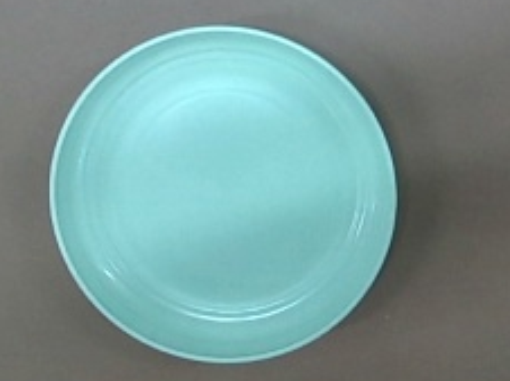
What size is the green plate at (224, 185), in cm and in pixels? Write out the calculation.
Real size ≈ 19.8 cm
Edges: (50, 195), (396, 195)
Size in pixels = 396 - 50 = 346 px
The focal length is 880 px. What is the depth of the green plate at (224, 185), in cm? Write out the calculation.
Depth = focal length × real size / size in pixels = 880 × 19.8 / 346 = 50.4 cm
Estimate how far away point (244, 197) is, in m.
0.520
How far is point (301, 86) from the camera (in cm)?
50.6
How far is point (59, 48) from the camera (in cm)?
51.2
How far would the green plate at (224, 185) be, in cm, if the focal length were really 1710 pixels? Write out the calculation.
Depth = focal length × real size / size in pixels = 1710 × 19.8 / 346 = 97.9 cm
